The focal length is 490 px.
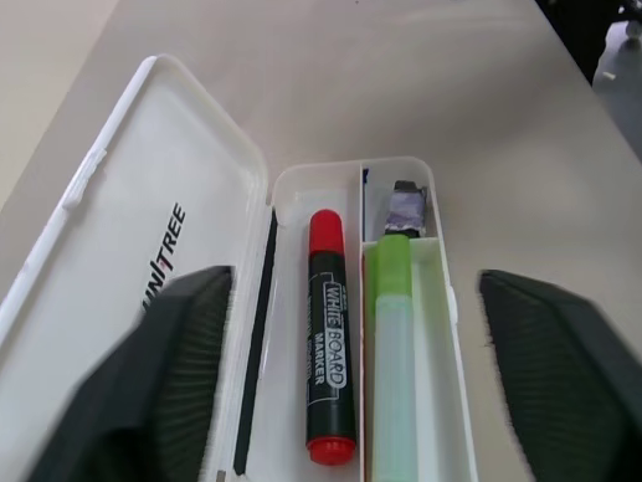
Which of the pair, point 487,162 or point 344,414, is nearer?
point 344,414

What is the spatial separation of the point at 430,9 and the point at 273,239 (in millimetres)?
274

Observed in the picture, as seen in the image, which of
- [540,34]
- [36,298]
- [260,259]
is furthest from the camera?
[540,34]

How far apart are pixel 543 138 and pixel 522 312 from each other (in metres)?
0.228

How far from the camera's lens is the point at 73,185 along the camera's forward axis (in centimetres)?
15.7

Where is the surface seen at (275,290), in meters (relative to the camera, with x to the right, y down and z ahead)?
(-0.022, 0.023, 0.232)

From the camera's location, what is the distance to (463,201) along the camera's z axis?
0.257 metres

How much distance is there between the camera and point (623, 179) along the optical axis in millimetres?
251

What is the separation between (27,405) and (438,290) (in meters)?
0.159

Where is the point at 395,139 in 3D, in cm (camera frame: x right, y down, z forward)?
(4.5, -6.2, 29.9)

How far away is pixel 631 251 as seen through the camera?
22.1cm

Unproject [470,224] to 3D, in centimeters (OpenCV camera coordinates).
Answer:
(7.5, -0.8, 24.6)

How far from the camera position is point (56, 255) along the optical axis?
0.145m

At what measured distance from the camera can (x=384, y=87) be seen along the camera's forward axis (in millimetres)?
338

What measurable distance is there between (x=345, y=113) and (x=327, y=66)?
6.6 centimetres

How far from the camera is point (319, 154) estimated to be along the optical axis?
299 mm

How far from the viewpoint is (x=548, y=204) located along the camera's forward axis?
247 millimetres

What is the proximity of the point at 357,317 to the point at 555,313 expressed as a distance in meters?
0.141

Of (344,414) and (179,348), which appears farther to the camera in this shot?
(344,414)

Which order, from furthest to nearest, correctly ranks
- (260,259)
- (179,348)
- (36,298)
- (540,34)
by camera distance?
(540,34), (260,259), (36,298), (179,348)

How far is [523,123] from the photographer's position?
29.2cm

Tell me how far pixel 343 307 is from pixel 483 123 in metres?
0.162

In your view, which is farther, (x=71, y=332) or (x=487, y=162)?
(x=487, y=162)
